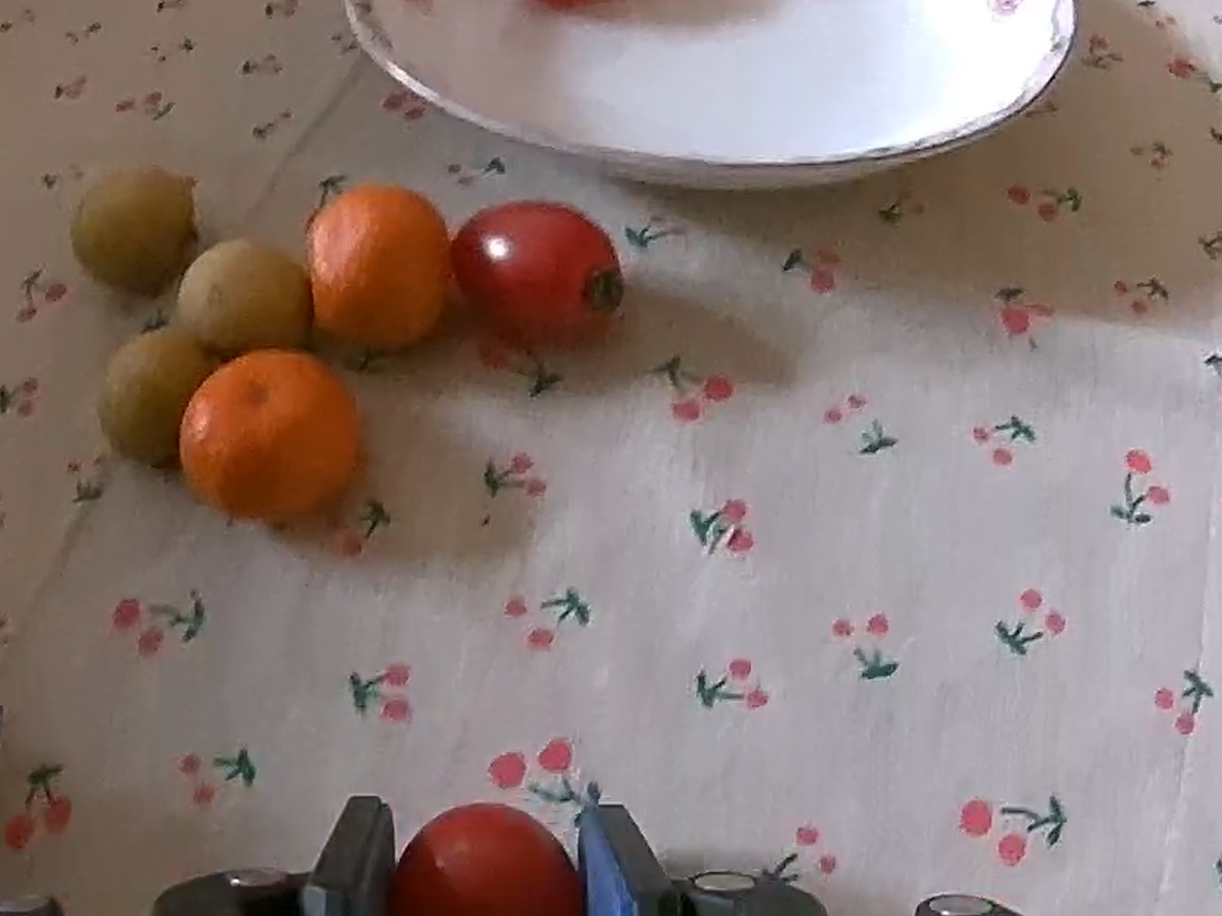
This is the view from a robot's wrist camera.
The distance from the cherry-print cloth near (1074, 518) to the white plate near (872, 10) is 16.1 centimeters.
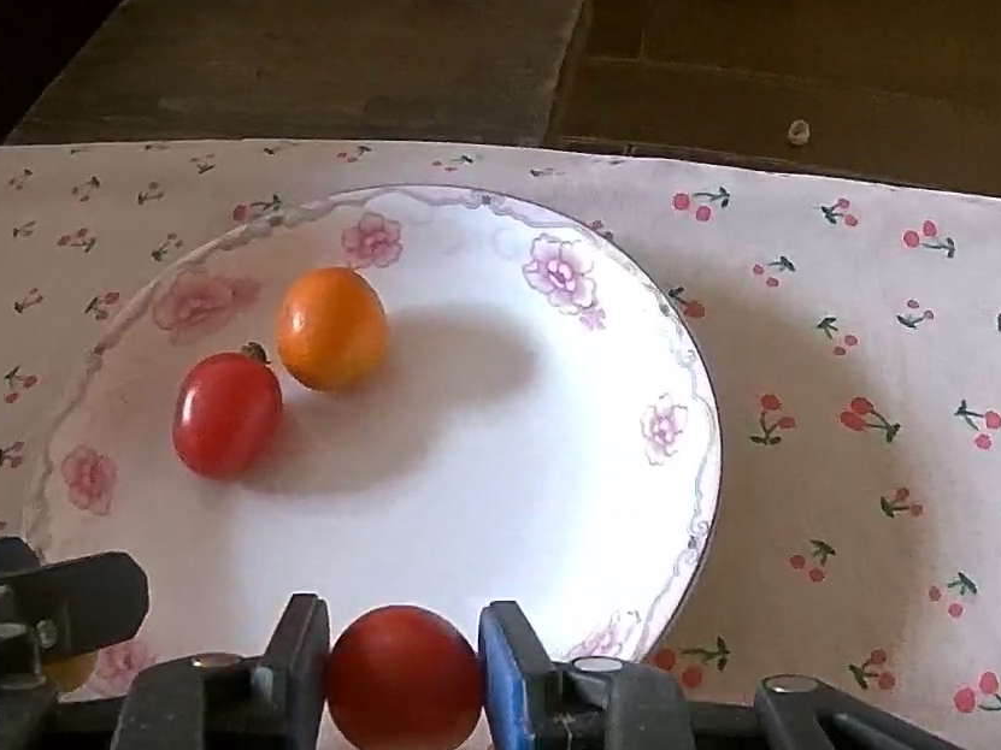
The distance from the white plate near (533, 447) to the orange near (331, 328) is 6.6 centimeters.
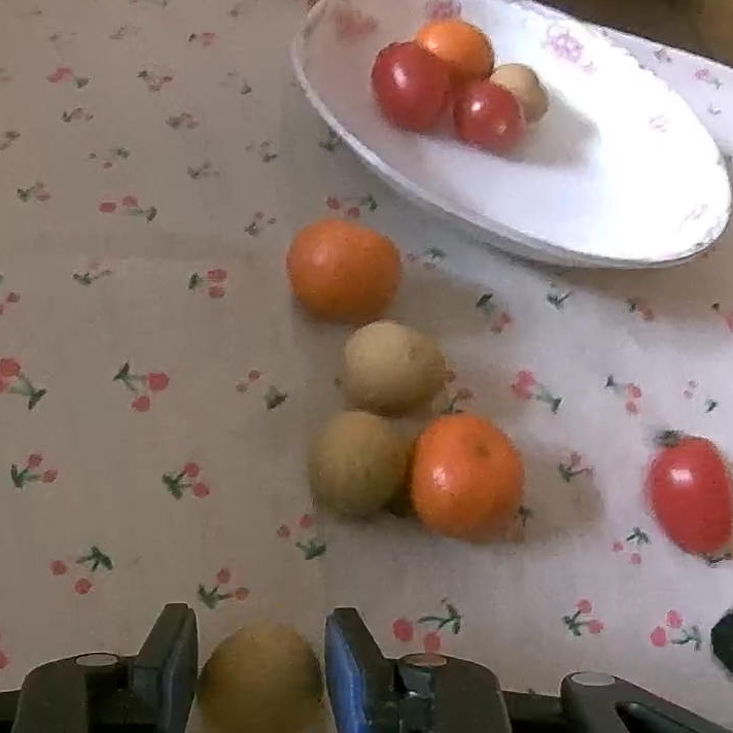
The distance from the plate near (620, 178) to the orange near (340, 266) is 16.5 centimeters.
